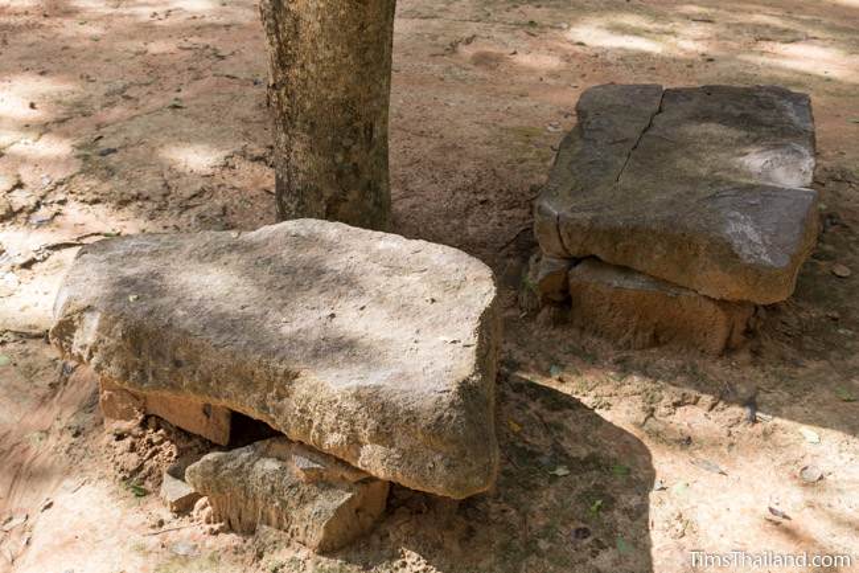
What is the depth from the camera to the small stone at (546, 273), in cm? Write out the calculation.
Edge pixels: (552, 257), (541, 301)
Real size across the view ≈ 18.8 cm
Apparent size = sqrt((552 - 541)^2 + (301 - 257)^2) = 45 px
Focal length ≈ 890 px
Depth = focal length * real size / apparent size = 890 * 18.8 / 45 = 371.8 cm
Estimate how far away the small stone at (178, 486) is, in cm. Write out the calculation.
Edge pixels: (179, 459), (179, 514)
Real size across the view ≈ 16.5 cm
Apparent size = 514 - 459 = 55 px
Depth = focal length * real size / apparent size = 890 * 16.5 / 55 = 267.0 cm
